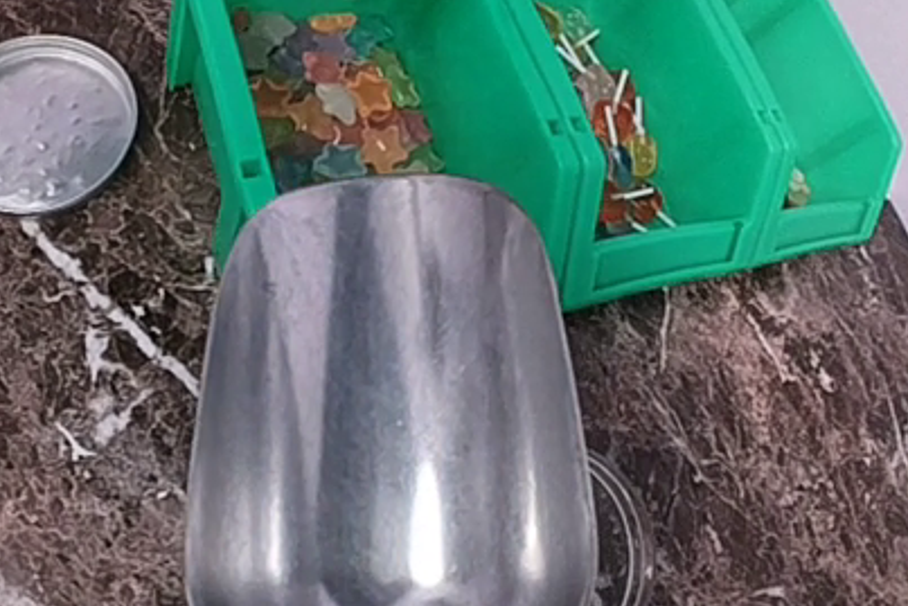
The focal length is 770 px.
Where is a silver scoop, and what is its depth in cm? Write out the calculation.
Location: (393, 523)
Edge pixels: (188, 551), (595, 551)
Span in the image = 595 - 188 = 407 px
Real span ≈ 5.4 cm
Distance from the camera = focal length × real span / span in the image = 770 × 5.4 / 407 = 10.2 cm
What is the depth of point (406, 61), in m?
0.326
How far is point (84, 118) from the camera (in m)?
0.290
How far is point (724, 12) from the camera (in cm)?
31.7
